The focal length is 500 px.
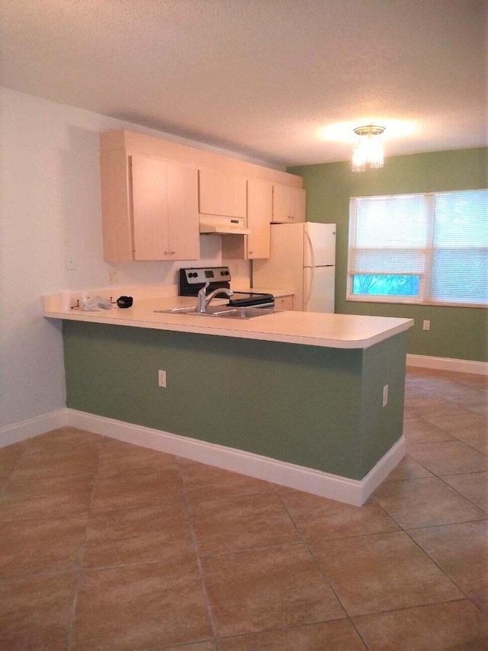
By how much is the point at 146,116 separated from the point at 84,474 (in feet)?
8.50

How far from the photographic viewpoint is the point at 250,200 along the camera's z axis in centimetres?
497

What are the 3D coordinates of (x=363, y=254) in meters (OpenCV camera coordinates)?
(1.38, -0.82, 5.82)

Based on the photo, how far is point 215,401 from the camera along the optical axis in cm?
302

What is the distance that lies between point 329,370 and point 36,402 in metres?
2.17

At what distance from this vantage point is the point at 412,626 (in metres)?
1.74

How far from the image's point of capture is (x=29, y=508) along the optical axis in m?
2.56

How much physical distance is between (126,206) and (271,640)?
2.90m

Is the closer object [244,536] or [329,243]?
[244,536]

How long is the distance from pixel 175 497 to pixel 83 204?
2.22 metres

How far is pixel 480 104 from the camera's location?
347 centimetres

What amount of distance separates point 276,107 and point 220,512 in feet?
8.86

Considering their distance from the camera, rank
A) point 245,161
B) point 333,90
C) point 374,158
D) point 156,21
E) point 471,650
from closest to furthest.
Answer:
point 471,650 < point 156,21 < point 333,90 < point 374,158 < point 245,161

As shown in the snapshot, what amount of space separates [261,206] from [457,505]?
11.4ft

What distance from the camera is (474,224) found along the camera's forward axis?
5.17 m

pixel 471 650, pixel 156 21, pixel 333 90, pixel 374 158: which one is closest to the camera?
pixel 471 650

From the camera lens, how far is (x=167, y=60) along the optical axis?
8.84 feet

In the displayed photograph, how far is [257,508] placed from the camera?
2.54m

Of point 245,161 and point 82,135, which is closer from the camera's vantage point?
point 82,135

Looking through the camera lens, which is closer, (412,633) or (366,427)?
(412,633)

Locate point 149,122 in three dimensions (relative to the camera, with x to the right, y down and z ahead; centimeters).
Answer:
(-75, -160, 396)

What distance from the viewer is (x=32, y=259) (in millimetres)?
3404

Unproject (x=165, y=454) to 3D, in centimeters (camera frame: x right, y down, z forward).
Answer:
(-50, 83, 323)
